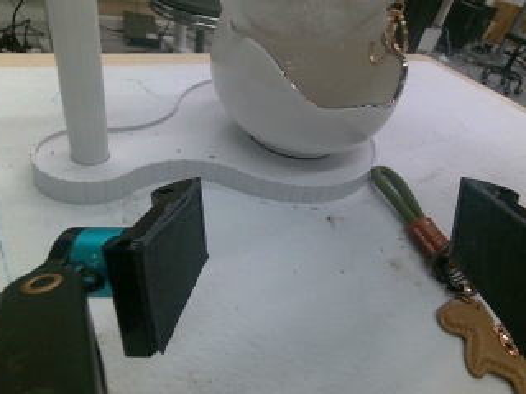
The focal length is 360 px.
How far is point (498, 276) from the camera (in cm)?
8.7
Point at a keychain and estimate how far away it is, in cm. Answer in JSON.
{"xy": [493, 357], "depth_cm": 18.4}
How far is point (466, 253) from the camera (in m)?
0.104
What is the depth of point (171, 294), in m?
0.081
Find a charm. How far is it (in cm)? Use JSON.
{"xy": [466, 320], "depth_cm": 19.8}
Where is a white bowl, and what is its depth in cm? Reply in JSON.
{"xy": [311, 105], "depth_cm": 20.7}
